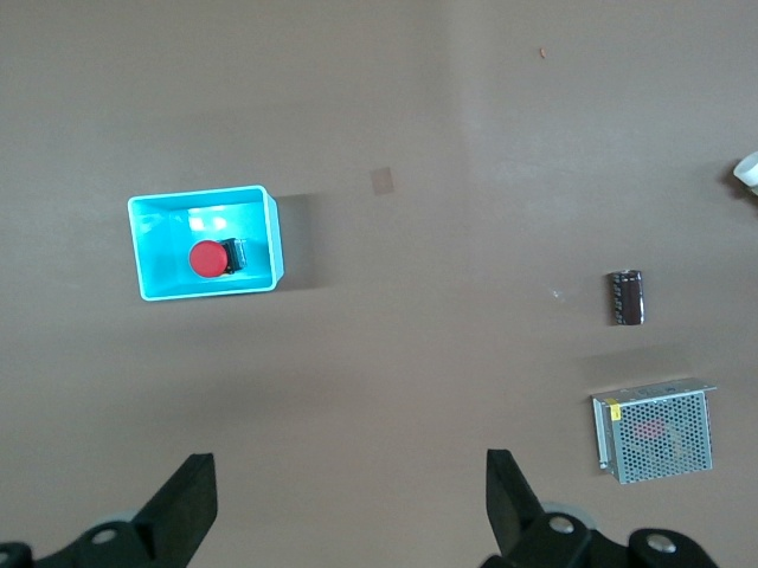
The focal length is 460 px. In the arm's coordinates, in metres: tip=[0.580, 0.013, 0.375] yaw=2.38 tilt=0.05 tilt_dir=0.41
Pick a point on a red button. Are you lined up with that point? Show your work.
Red button: pixel (209, 259)
Where the gripper would land: (380, 298)
Gap right in the image ≈ -0.171 m
Gap up in the image ≈ 0.056 m
Image right, in the arm's axes = (cos(yaw), sin(yaw)) = (cos(2.38), sin(2.38)) = (-0.724, 0.690)
Image up, in the arm's axes = (-sin(yaw), cos(yaw)) = (-0.690, -0.724)
Move = gap right * image right + gap up * image up = -0.171 * (-0.724, 0.690) + 0.056 * (-0.690, -0.724) = (0.085, -0.159) m
New position = tip + move = (0.580, 0.013) + (0.085, -0.159) = (0.665, -0.146) m
Distance to move = sqrt(0.085^2 + (-0.159)^2) = 0.180 m
Lined up (within 0.02 m)? 0.180 >= 0.02, so no
